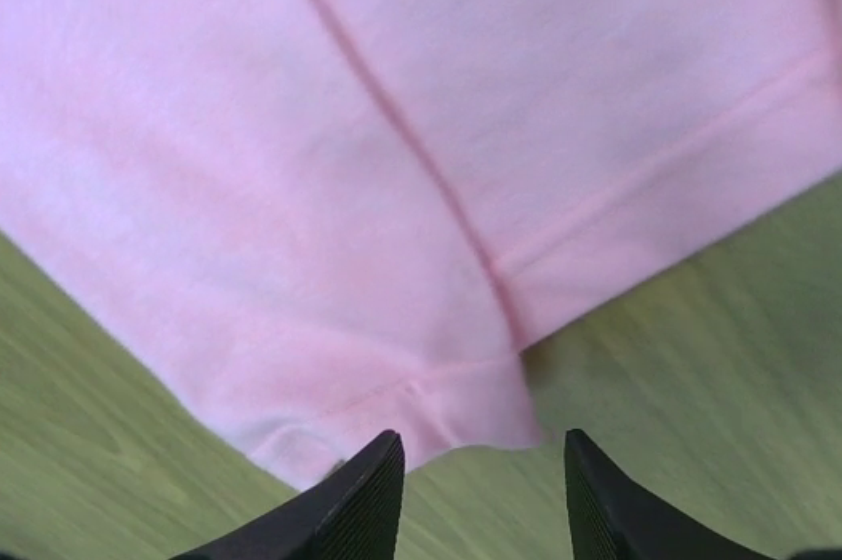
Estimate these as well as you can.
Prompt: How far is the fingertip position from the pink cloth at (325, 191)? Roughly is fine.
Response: Approximately 3 inches

